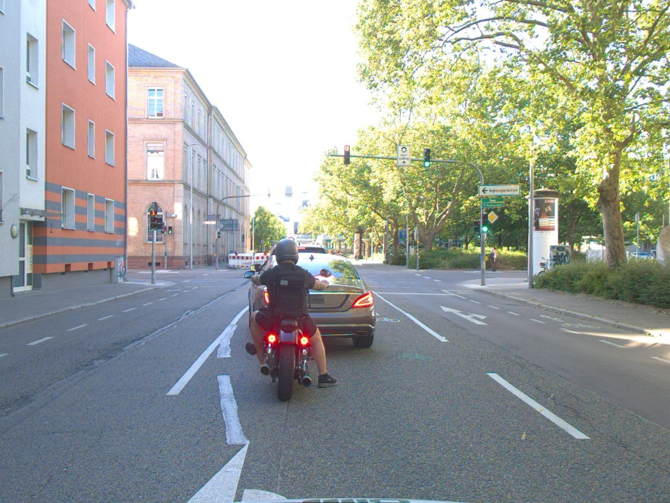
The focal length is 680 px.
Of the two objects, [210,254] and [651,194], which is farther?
[210,254]

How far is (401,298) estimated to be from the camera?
22.0m

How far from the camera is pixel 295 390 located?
21.9 ft

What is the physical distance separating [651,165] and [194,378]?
1902 cm

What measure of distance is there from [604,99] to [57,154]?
17014 millimetres

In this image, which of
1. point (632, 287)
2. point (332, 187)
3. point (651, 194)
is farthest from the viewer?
point (332, 187)

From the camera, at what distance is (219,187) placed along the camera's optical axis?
66174 mm

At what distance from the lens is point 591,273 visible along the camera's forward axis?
21574mm

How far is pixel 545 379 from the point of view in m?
8.34

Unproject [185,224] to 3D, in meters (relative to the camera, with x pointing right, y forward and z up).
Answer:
(-11.18, 50.34, 1.90)

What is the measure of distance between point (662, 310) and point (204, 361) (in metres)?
12.5

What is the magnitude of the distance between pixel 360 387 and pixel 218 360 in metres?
2.67

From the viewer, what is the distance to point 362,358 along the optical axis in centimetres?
948

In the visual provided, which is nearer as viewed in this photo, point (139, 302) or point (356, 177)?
point (139, 302)

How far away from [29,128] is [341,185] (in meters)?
58.8

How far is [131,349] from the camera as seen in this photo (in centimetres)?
1072

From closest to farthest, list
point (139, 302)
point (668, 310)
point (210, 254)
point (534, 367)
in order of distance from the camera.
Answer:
1. point (534, 367)
2. point (668, 310)
3. point (139, 302)
4. point (210, 254)

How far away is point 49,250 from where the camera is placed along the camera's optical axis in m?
21.8

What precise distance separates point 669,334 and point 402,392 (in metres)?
8.07

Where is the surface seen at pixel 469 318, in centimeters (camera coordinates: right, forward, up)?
(307, 1549, -146)

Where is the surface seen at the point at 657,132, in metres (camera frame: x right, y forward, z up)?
(12.20, 25.83, 4.30)

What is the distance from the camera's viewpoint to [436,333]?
41.5 ft

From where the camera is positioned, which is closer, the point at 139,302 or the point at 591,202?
the point at 139,302
